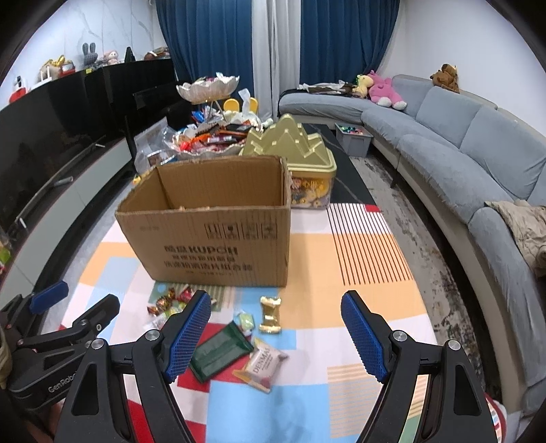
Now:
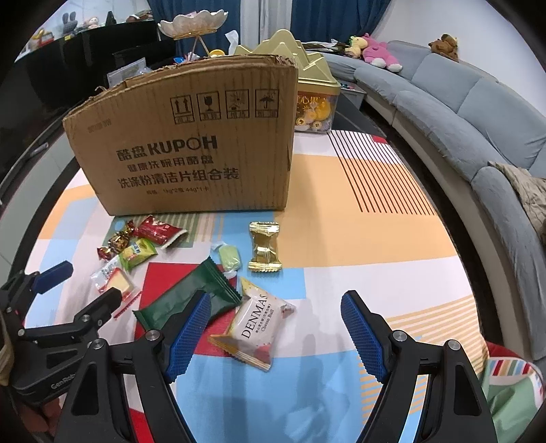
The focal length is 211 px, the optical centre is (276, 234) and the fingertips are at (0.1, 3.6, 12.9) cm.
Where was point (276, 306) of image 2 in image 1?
[275, 355]
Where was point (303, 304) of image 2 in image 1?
[294, 353]
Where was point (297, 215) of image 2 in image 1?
[295, 290]
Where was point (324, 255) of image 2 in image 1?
[311, 320]
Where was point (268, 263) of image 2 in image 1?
[272, 326]
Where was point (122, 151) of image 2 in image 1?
[168, 246]
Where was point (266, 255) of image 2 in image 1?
[271, 321]
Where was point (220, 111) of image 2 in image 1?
[239, 234]
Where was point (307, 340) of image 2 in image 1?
[295, 375]
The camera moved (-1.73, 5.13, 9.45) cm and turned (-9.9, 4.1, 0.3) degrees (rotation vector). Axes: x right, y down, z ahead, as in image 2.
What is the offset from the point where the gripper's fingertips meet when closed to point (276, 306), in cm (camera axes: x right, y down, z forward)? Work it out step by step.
Match in image 1: (275, 355)
Lens distortion: large, but it has little effect on this depth
Without the rotation = (275, 355) rotated by (9.9, -4.1, -0.3) degrees = (261, 311)
Parallax in x = 261 - 276 = -15 px
Pixels from centre = 261 - 276 = -15 px
Depth = (focal length × move right - pixels from centre × move ahead) / parallax = (211 × (-1.73) - (-15) × 9.45) / (-15) = (-365.03 - (-141.75)) / (-15) = -223.28 / (-15) = 14.9 cm
Right of the camera ≈ 0.0 cm
Down from the camera ≈ 5.3 cm
From the fingertips = (right, down, depth) - fingertips = (0.0, 5.3, 14.9) - (0.1, 3.6, 12.9) = (-0.1, 1.7, 2.0) cm
Is that point where the fingertips would close? no
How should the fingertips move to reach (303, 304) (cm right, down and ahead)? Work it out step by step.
Match in image 1: (294, 353)
Lens distortion: large, but it has little effect on this depth
Without the rotation = (294, 353) rotated by (9.9, -4.1, -0.3) degrees = (279, 308)
Parallax in x = 279 - 303 = -24 px
Pixels from centre = 279 - 276 = 3 px
Depth = (focal length × move right - pixels from centre × move ahead) / parallax = (211 × (-1.73) - 3 × 9.45) / (-24) = (-365.03 - 28.35) / (-24) = -393.38 / (-24) = 16.4 cm
Right of the camera ≈ 2.3 cm
Down from the camera ≈ 5.7 cm
From the fingertips = (right, down, depth) - fingertips = (2.3, 5.7, 16.4) - (0.1, 3.6, 12.9) = (2.2, 2.1, 3.5) cm
Is that point where the fingertips would close? no
